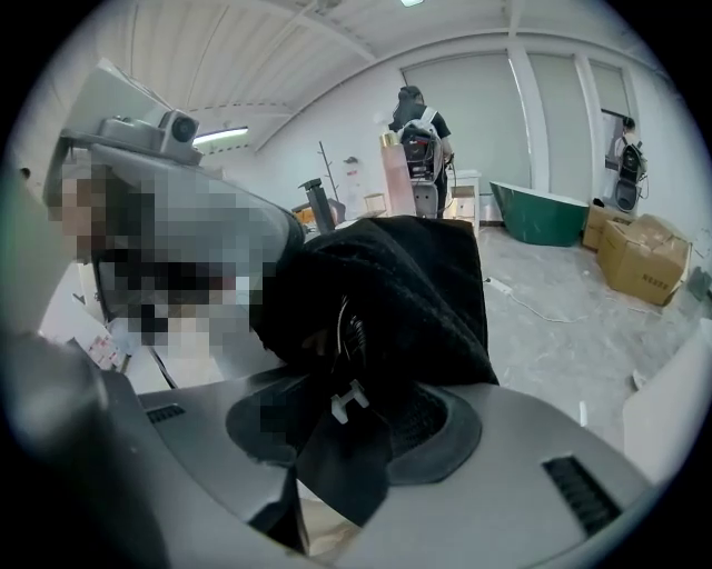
How far from the camera would you say point (272, 186) is? -> 4.11 m.
distance point (354, 153) and point (487, 188) -> 2.26 m.
Checking: how far is point (382, 199) from my camera right now? -> 2.57 m.
What is the depth separation between point (487, 188) and point (295, 198), the farther of the two? -> 1.99 m.
Give the depth of point (354, 153) relative to the camera. -> 2.58 m.
Say how far point (276, 182) is from point (295, 198). -> 0.82 m.
Range to point (276, 182)? -> 3.93 m.
